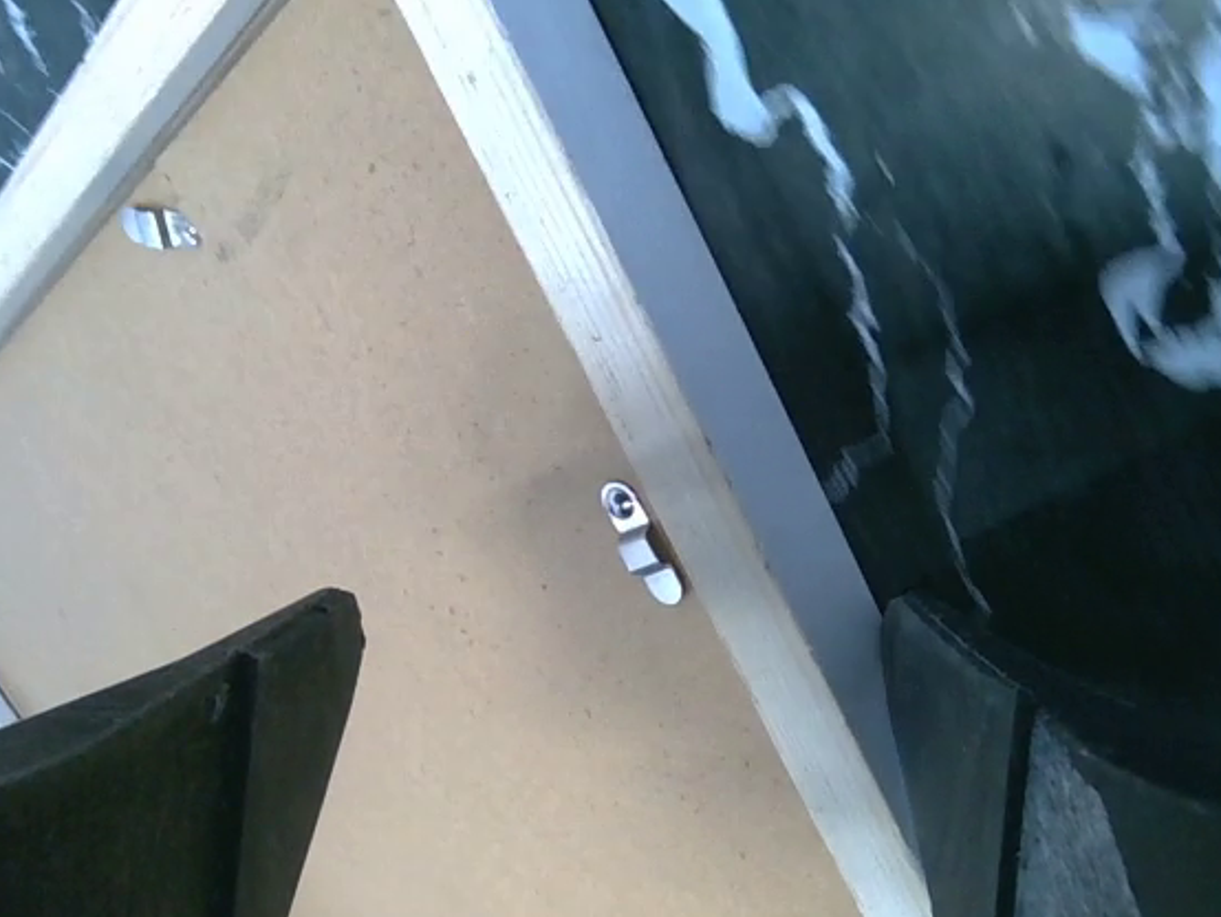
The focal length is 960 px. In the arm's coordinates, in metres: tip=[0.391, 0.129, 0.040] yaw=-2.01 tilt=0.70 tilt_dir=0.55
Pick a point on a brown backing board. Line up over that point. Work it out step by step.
Brown backing board: at (276, 413)
Going straight down, the gripper lands at: (680, 558)
Gap right in the image ~ -0.107 m
Gap up in the image ~ 0.000 m
Image right, in the arm's axes = (cos(yaw), sin(yaw)) = (cos(-2.01), sin(-2.01)) = (-0.425, -0.905)
Image up, in the arm's axes = (-sin(yaw), cos(yaw)) = (0.905, -0.425)
Move = gap right * image right + gap up * image up = -0.107 * (-0.425, -0.905) + 0.000 * (0.905, -0.425) = (0.045, 0.097) m
Goal = tip + move = (0.391, 0.129) + (0.045, 0.097) = (0.436, 0.226) m
Length of the move = sqrt(0.045**2 + 0.097**2) = 0.107 m
Lined up before the move (within 0.02 m)? 0.107 >= 0.02, so no
